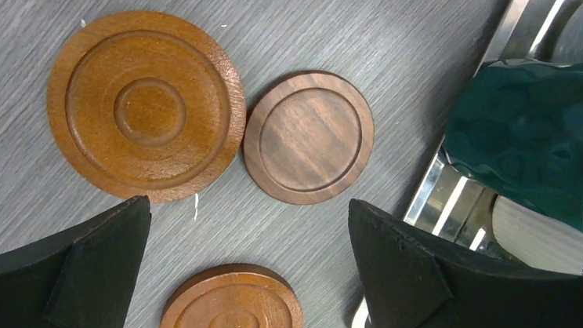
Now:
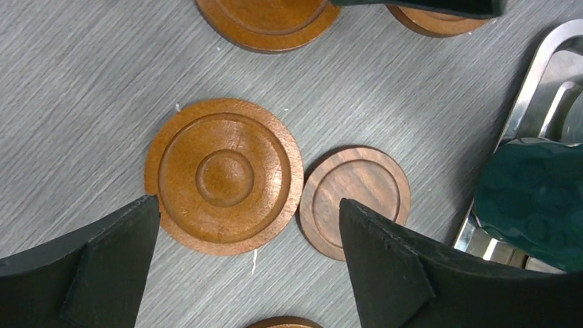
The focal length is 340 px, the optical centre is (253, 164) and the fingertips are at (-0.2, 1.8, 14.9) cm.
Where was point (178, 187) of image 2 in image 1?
[93, 126]
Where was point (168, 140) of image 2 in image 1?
[71, 66]
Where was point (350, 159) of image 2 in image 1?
[304, 87]
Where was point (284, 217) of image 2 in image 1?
[225, 157]
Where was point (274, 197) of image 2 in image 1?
[213, 134]
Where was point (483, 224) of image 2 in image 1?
[452, 161]
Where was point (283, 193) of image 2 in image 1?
[222, 129]
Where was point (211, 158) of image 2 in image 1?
[132, 88]
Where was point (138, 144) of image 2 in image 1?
[38, 73]
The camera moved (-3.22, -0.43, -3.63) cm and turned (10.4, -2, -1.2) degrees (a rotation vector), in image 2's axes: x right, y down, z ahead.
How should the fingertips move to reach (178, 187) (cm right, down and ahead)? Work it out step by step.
In image 1: (93, 126)
Lens distortion: small
Corrected for the turn = (93, 126) rotated by (-10.4, 2, 1.2) degrees = (108, 185)
Disparity in x = 108 - 178 = -70 px
Pixels from centre = 108 - 253 = -145 px
Depth = (focal length * move right - pixels from centre * move ahead) / disparity = (340 * (-3.22) - (-145) * (-3.63)) / (-70) = (-1094.8 - 526.35) / (-70) = -1621.15 / (-70) = 23.2 cm
Right of the camera = (x - centre x) * depth / focal length = (178 - 253) * 23.2 / 340 = -5.1 cm
Down from the camera = (y - centre y) * depth / focal length = (187 - 164) * 23.2 / 340 = 1.6 cm
From the fingertips = (right, down, depth) - fingertips = (-5.1, 1.6, 23.2) - (-0.2, 1.8, 14.9) = (-4.9, -0.2, 8.3) cm
Between the fingers? no
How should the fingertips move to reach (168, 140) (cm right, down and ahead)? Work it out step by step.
In image 1: (71, 66)
Lens distortion: small
Corrected for the turn = (71, 66) rotated by (-10.4, 2, 1.2) degrees = (93, 128)
Disparity in x = 93 - 168 = -75 px
Pixels from centre = 93 - 253 = -160 px
Depth = (focal length * move right - pixels from centre * move ahead) / disparity = (340 * (-3.22) - (-160) * (-3.63)) / (-75) = (-1094.8 - 580.8) / (-75) = -1675.6 / (-75) = 22.3 cm
Right of the camera = (x - centre x) * depth / focal length = (168 - 253) * 22.3 / 340 = -5.6 cm
Down from the camera = (y - centre y) * depth / focal length = (140 - 164) * 22.3 / 340 = -1.6 cm
From the fingertips = (right, down, depth) - fingertips = (-5.6, -1.6, 22.3) - (-0.2, 1.8, 14.9) = (-5.4, -3.4, 7.4) cm
Between the fingers? no
